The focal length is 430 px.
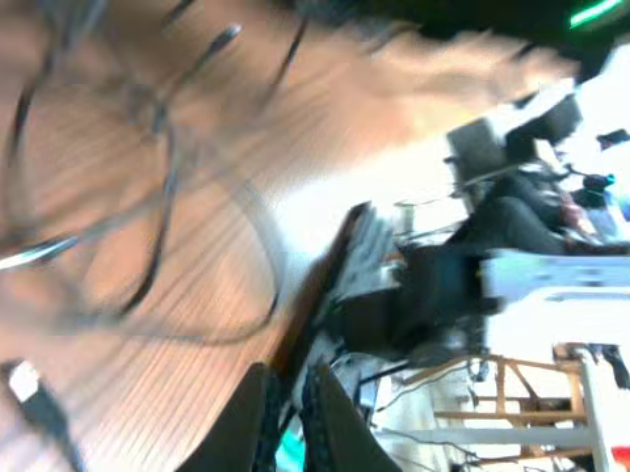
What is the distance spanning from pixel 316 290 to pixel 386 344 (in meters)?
0.108

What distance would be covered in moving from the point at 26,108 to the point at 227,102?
0.635 ft

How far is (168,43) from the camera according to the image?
376mm

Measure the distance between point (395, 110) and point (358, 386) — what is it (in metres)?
0.559

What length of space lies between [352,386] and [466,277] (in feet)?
0.482

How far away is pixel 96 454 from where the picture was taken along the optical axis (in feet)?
0.767

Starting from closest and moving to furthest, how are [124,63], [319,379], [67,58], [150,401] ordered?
[319,379]
[150,401]
[67,58]
[124,63]

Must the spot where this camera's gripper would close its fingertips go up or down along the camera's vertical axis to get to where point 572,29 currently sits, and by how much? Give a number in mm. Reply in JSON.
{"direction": "up", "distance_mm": 108}

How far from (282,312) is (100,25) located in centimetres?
28.1

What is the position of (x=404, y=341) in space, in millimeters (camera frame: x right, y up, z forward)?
(71, -85, 345)

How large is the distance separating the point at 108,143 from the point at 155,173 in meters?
0.041

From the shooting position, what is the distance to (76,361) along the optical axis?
240 millimetres

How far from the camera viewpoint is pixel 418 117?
845mm

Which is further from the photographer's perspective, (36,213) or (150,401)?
(150,401)

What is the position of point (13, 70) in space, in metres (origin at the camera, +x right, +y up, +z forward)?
(-0.191, 0.106, 0.258)

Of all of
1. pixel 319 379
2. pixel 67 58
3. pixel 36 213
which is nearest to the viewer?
pixel 319 379

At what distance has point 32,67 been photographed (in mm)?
268

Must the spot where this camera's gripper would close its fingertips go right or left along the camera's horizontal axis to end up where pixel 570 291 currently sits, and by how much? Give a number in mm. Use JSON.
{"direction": "right", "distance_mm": 177}

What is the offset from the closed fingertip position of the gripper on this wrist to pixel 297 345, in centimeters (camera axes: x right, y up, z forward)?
(-1.0, -6.4, 28.5)

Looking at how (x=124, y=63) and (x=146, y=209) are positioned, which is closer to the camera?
(x=146, y=209)

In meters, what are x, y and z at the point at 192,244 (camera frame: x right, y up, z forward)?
(-0.098, -0.007, 0.333)

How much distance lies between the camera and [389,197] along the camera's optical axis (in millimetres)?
657

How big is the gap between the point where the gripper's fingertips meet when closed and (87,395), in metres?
0.201

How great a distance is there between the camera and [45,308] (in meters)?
0.234

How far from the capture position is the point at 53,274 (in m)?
0.243

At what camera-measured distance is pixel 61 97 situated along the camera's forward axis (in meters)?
0.278

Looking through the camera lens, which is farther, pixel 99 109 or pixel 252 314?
pixel 252 314
